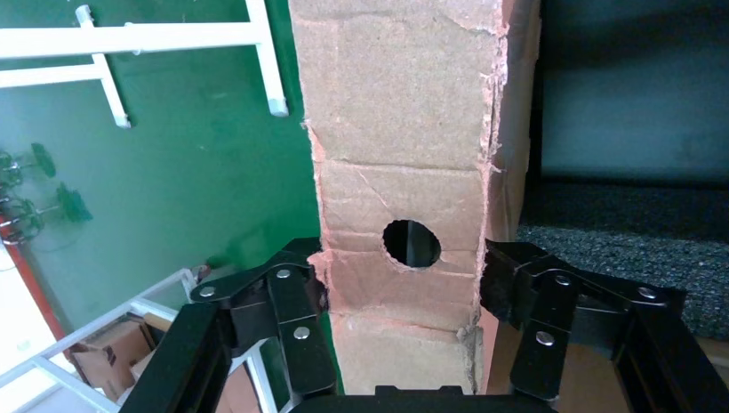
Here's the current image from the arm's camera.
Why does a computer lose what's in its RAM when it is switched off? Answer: Ordinary RAM needs constant power to hold its data, so the contents vanish when the power stops.
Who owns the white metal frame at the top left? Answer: The photo doesn't show who owns it, so I can't tell.
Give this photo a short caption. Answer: A black robot gripper is positioned around a worn piece of cardboard above a green floor.
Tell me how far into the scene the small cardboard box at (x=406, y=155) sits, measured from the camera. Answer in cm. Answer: 11.3 centimeters
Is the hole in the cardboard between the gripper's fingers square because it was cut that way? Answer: No, the hole is round.
